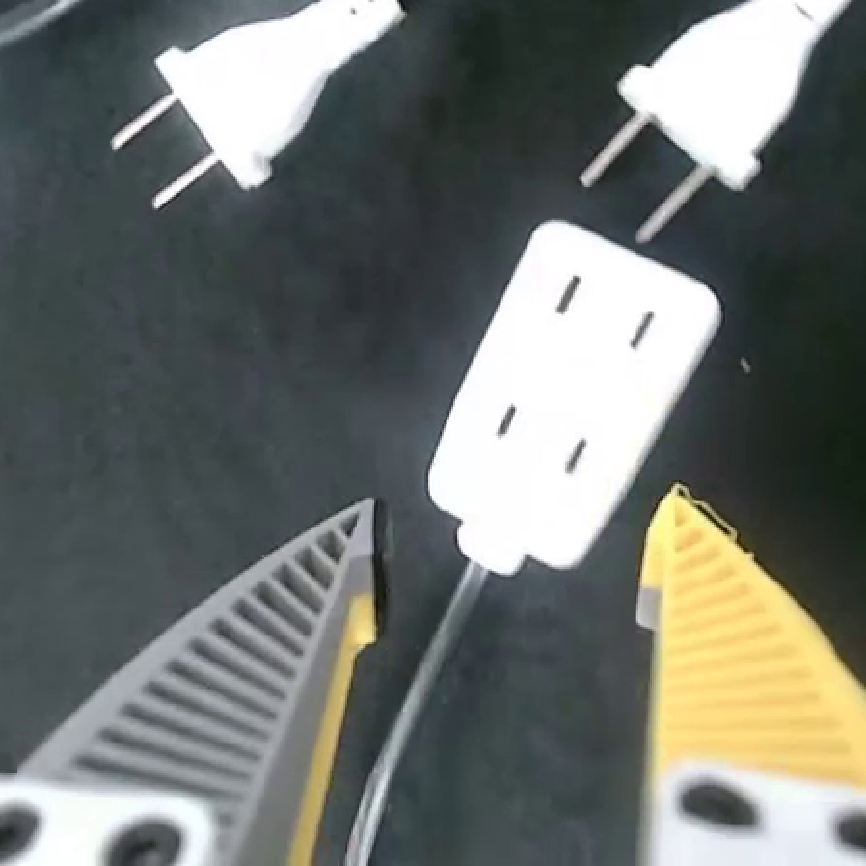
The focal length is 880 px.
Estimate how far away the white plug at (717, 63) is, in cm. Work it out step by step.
Actual size ≈ 2.1 cm
Edges: (678, 39), (790, 107)
Size in the image = √((790 - 678)² + (107 - 39)²) = 131 px
Depth = focal length · actual size / size in the image = 880 · 2.1 / 131 = 14.1 cm
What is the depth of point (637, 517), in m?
0.159
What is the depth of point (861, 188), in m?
0.144
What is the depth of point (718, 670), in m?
0.094
